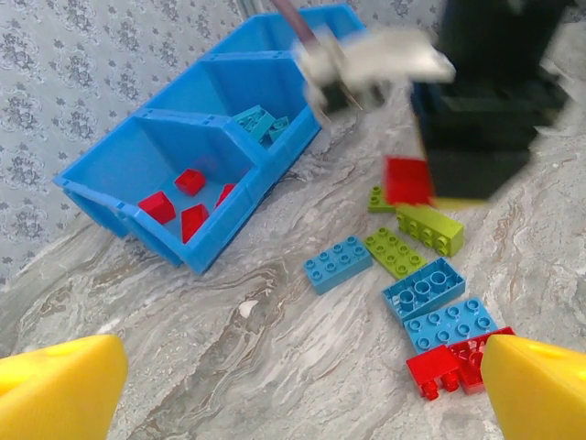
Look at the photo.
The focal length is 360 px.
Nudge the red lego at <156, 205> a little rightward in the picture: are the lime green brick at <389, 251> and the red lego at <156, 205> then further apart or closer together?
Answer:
Closer together
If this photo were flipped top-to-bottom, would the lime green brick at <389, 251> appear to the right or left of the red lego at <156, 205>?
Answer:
Right
